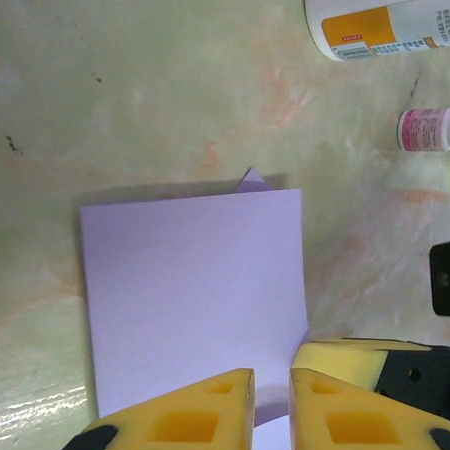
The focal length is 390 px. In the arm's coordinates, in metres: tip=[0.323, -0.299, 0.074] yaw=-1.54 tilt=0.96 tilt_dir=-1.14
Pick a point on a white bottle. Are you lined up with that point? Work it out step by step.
White bottle: at (350, 29)
Going straight down, the gripper lands at: (131, 306)
Gap right in the image ≈ 0.097 m
Gap up in the image ≈ 0.105 m
Image right, in the arm's axes = (cos(yaw), sin(yaw)) = (cos(-1.54), sin(-1.54)) = (0.031, -1.000)
Image up, in the arm's axes = (-sin(yaw), cos(yaw)) = (1.000, 0.031)
Move = gap right × image right + gap up × image up = 0.097 × (0.031, -1.000) + 0.105 × (1.000, 0.031) = (0.108, -0.094) m
Goal = tip + move = (0.323, -0.299) + (0.108, -0.094) = (0.431, -0.393) m
Length of the move = √(0.108² + (-0.094)²) = 0.143 m
Lined up (within 0.02 m)? 0.143 ≥ 0.02, so no
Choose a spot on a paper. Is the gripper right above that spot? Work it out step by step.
Paper: at (194, 279)
Going straight down, the gripper lands at: (131, 306)
Gap right in the image ≈ 0.026 m
Gap up in the image ≈ 0.004 m
Image right, in the arm's axes = (cos(yaw), sin(yaw)) = (cos(-1.54), sin(-1.54)) = (0.031, -1.000)
Image up, in the arm's axes = (-sin(yaw), cos(yaw)) = (1.000, 0.031)
Move = gap right × image right + gap up × image up = 0.026 × (0.031, -1.000) + 0.004 × (1.000, 0.031) = (0.005, -0.026) m
Goal = tip + move = (0.323, -0.299) + (0.005, -0.026) = (0.328, -0.325) m
Length of the move = √(0.005² + (-0.026)²) = 0.026 m
Lined up (within 0.02 m)? 0.026 ≥ 0.02, so no
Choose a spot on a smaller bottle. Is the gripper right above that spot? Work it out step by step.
Smaller bottle: at (430, 129)
Going straight down, the gripper lands at: (131, 306)
Gap right in the image ≈ 0.210 m
Gap up in the image ≈ 0.071 m
Image right, in the arm's axes = (cos(yaw), sin(yaw)) = (cos(-1.54), sin(-1.54)) = (0.031, -1.000)
Image up, in the arm's axes = (-sin(yaw), cos(yaw)) = (1.000, 0.031)
Move = gap right × image right + gap up × image up = 0.210 × (0.031, -1.000) + 0.071 × (1.000, 0.031) = (0.078, -0.208) m
Goal = tip + move = (0.323, -0.299) + (0.078, -0.208) = (0.401, -0.507) m
Length of the move = √(0.078² + (-0.208)²) = 0.222 m
Lined up (within 0.02 m)? 0.222 ≥ 0.02, so no
